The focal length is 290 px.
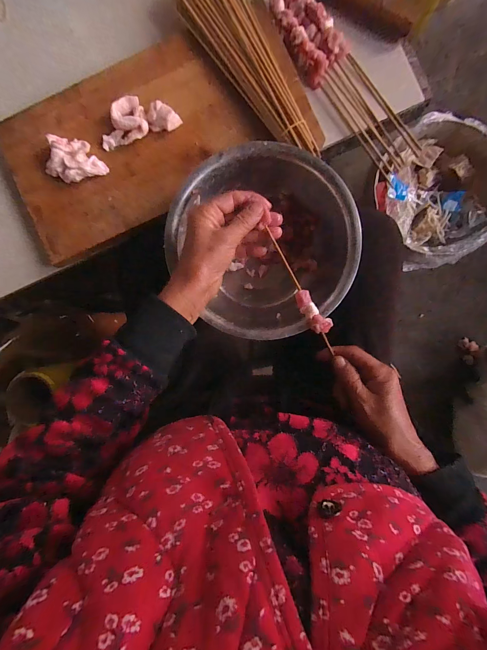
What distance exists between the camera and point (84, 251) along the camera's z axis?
393 millimetres

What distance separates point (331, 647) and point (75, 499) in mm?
210

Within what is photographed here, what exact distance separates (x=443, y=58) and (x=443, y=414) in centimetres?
95.6

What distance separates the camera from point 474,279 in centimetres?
79.6

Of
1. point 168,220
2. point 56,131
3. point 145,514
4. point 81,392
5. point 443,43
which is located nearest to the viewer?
point 145,514

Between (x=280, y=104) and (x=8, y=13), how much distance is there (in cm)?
40.9

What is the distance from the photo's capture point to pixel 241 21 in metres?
0.354

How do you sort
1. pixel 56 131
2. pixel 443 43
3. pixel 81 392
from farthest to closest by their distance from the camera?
pixel 443 43 → pixel 56 131 → pixel 81 392

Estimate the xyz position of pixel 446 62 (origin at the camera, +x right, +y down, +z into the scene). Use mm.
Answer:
(542, -701, 770)

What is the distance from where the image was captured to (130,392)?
277 mm

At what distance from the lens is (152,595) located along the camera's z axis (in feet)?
0.474

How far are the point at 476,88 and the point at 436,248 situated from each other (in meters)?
0.595

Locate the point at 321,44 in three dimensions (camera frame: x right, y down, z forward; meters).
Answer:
(0.101, -0.364, 0.374)

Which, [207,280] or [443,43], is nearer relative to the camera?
[207,280]

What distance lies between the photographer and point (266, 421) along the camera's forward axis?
33.9 centimetres

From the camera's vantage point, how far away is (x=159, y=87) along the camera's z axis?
0.376 m

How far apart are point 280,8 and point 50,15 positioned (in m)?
0.316

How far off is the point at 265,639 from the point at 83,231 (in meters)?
0.434

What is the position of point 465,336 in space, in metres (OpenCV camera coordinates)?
(0.616, 0.033, 0.799)

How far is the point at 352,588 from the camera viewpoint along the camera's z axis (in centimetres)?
15.6

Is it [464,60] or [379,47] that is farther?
[464,60]

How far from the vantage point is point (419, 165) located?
0.585m

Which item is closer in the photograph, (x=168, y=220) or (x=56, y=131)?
(x=168, y=220)
